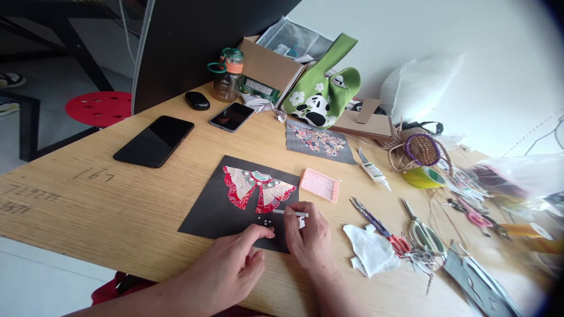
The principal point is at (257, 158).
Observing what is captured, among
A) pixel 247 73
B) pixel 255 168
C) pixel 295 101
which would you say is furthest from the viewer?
pixel 295 101

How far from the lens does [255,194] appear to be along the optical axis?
0.29m

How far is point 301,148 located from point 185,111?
0.35 m

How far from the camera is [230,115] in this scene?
561 mm

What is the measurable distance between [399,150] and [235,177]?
0.73 metres

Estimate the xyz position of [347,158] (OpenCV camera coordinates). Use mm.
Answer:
(306, 2, 469)

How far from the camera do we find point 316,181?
0.36m

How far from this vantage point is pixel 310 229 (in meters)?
0.19

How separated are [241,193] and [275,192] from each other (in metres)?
0.08

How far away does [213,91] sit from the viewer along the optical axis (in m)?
0.45

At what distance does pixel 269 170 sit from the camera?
1.100 ft

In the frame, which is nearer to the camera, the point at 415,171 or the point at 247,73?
the point at 247,73

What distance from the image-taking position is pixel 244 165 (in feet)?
1.06

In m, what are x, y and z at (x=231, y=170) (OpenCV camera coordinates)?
(-0.057, 0.037, 0.303)

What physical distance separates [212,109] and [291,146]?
0.910ft

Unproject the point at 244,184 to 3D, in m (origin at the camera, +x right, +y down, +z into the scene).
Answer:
(-0.027, 0.076, 0.293)

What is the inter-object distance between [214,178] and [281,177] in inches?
6.06

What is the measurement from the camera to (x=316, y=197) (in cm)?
32.8

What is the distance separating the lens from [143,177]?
9.77 inches

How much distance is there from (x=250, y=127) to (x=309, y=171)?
236 millimetres

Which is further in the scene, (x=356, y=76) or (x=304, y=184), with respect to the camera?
(x=356, y=76)

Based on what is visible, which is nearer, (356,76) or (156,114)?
(156,114)

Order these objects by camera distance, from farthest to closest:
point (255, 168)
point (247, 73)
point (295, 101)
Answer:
point (295, 101), point (247, 73), point (255, 168)
